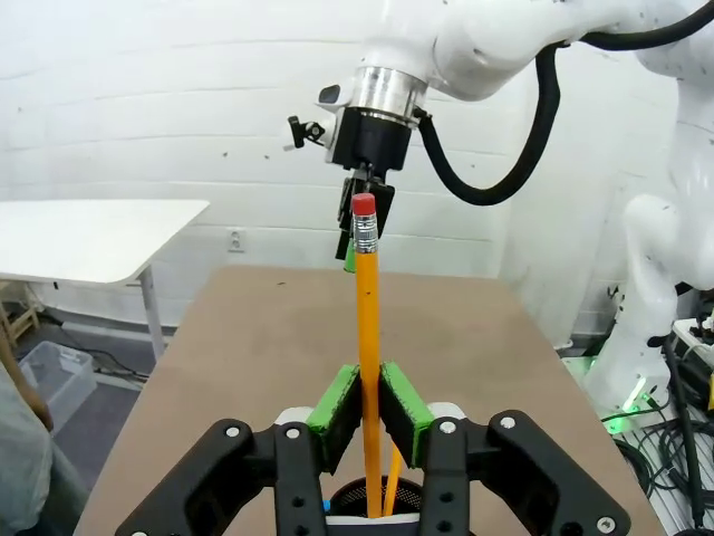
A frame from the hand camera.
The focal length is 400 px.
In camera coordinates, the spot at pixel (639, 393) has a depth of 60 centimetres.
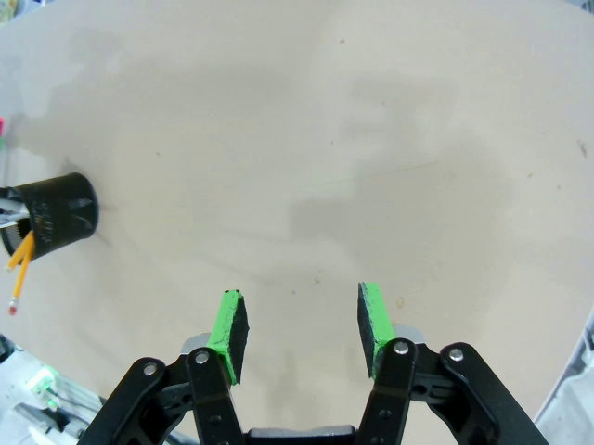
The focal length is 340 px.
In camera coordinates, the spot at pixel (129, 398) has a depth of 8 centimetres.
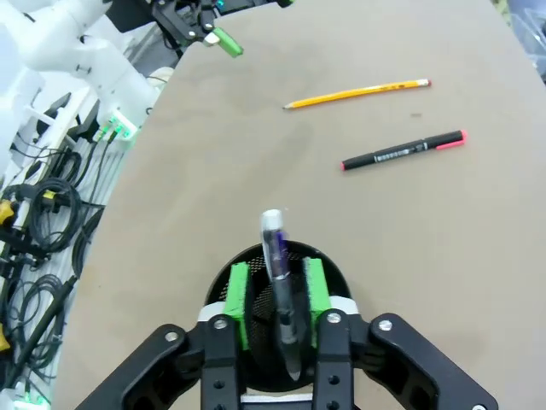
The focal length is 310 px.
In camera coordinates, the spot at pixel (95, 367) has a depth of 28 centimetres.
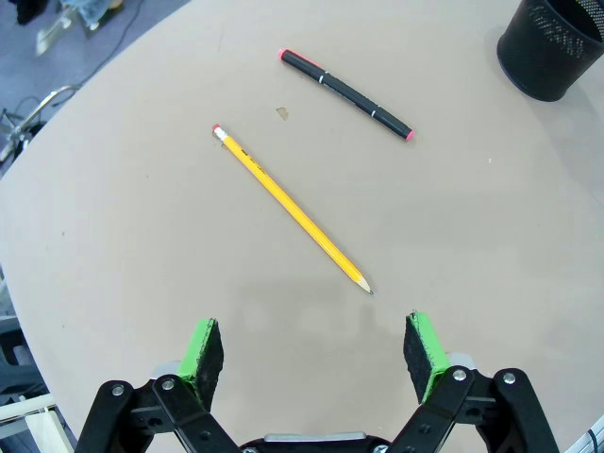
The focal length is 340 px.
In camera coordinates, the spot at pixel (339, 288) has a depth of 25 centimetres.
